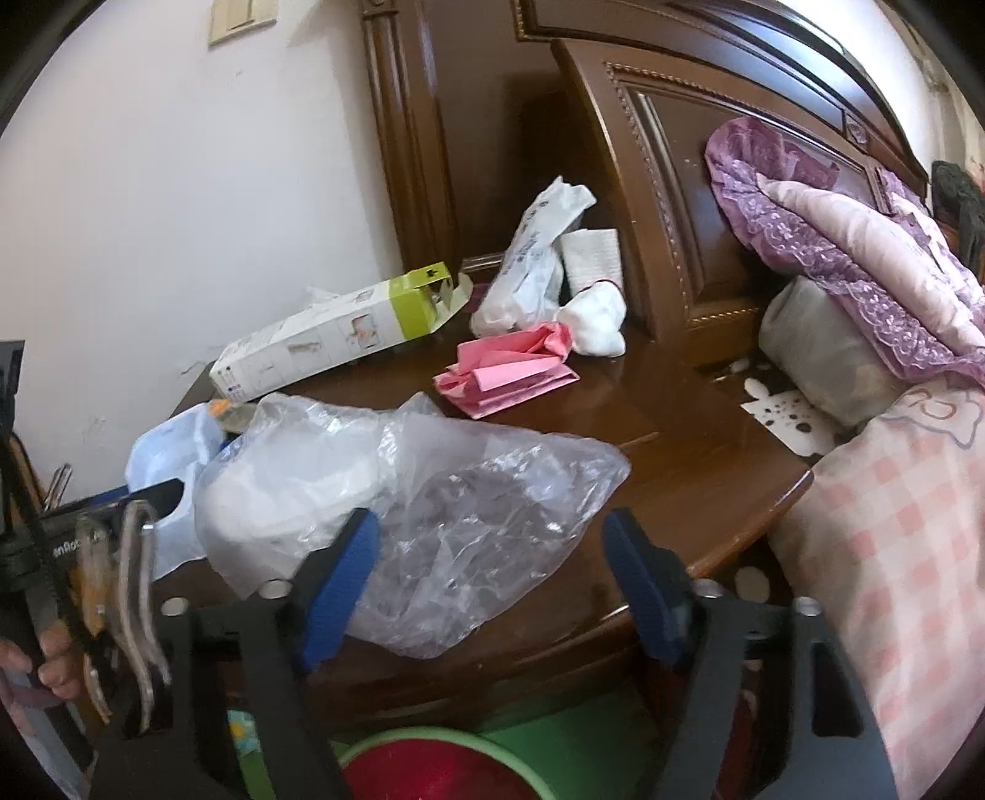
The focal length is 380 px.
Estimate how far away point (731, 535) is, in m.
0.131
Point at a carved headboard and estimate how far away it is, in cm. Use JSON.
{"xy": [480, 117], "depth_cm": 31.4}
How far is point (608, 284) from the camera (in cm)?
27.1
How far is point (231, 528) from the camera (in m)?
0.123
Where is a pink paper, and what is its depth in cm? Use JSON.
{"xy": [497, 373], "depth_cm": 19.1}
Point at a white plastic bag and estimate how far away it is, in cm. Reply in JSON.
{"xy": [484, 509], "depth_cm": 11.1}
